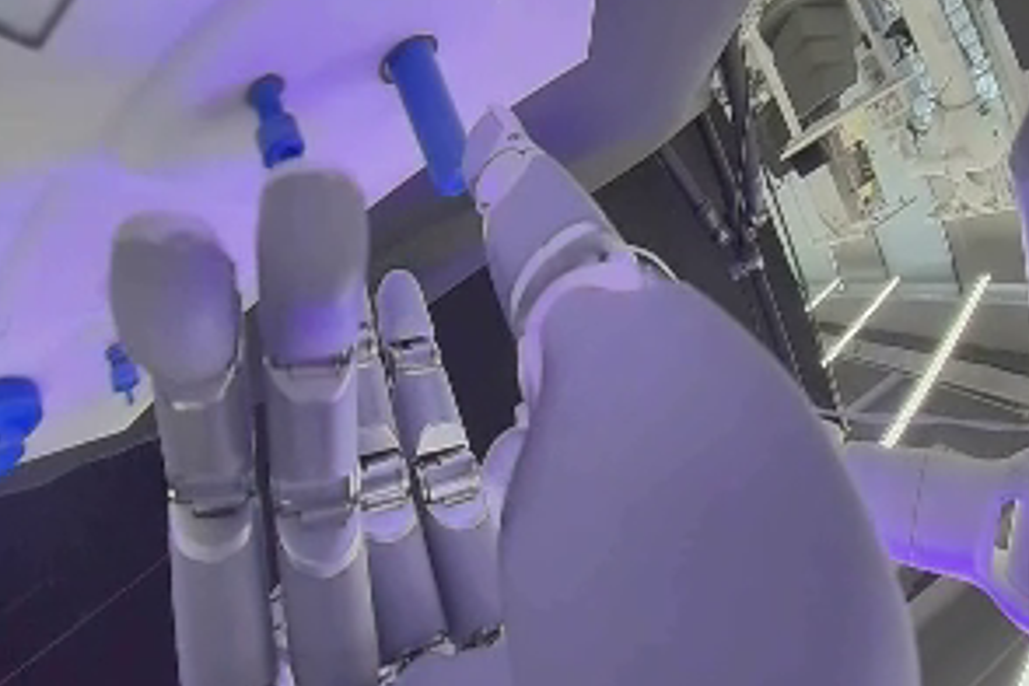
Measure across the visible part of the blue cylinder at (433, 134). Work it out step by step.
Physical size ≈ 4.9 cm
Edges: (403, 40), (452, 193)
Apparent size = √((452 - 403)² + (193 - 40)²) = 161 px
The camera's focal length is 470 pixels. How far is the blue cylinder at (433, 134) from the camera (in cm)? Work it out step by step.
Distance = focal length · physical size / apparent size = 470 · 4.9 / 161 = 14.3 cm
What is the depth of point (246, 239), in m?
0.19
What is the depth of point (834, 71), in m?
1.44
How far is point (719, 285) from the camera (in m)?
0.68
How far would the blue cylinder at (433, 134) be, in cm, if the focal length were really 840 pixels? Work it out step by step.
Distance = focal length · physical size / apparent size = 840 · 4.9 / 161 = 25.6 cm
